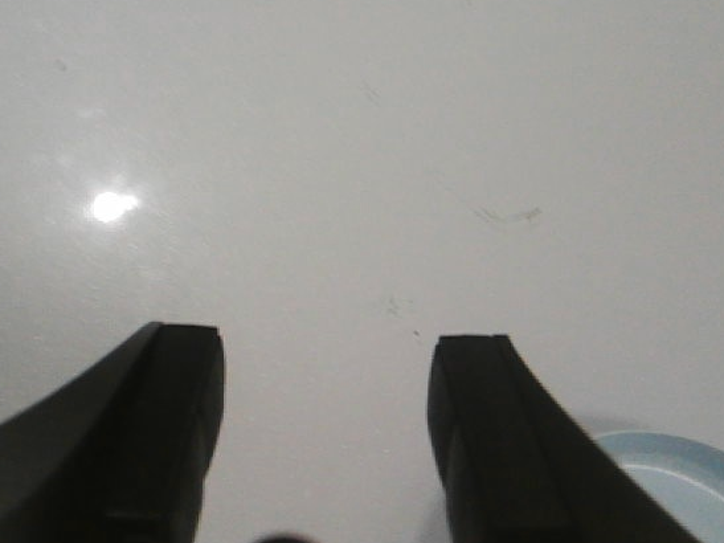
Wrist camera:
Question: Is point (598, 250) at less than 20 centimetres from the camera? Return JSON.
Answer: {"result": false}

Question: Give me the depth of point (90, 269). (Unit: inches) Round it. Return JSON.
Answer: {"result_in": 12}

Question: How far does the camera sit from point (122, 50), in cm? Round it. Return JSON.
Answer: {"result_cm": 35}

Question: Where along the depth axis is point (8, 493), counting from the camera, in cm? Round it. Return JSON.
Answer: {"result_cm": 7}

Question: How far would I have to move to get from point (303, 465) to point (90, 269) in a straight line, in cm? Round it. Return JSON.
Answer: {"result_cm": 14}

